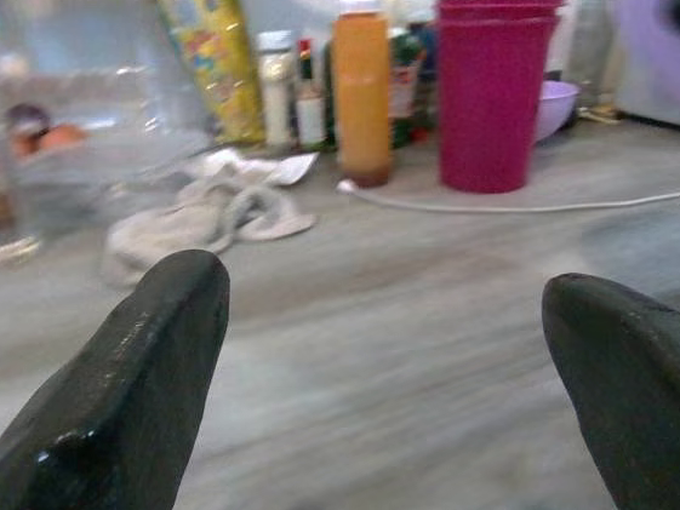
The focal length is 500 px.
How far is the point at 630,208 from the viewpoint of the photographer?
390 millimetres

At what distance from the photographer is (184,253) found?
3.65 inches

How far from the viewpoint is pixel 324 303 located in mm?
293

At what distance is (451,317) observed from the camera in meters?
0.272

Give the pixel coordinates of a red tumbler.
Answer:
[490,90]

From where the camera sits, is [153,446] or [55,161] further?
[55,161]

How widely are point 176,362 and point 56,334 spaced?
0.253m

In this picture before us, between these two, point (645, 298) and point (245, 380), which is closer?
point (645, 298)

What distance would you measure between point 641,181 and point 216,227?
0.385m

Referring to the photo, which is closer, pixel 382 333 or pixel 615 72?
pixel 382 333

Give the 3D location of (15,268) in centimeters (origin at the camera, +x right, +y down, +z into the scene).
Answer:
(-23.7, 1.0, 35.9)

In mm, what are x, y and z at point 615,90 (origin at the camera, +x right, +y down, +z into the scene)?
(400, -239, 689)

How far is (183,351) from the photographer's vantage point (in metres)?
0.076

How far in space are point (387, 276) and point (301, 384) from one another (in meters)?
0.109

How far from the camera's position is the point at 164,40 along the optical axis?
0.576 metres

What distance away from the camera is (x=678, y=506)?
6.2 centimetres

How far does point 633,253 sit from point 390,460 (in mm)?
238

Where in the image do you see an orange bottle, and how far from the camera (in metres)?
(360, 90), 0.431 metres

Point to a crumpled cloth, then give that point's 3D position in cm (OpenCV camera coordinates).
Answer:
(203,217), at (-10.2, -2.8, 36.6)

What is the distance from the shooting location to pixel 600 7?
0.677 m
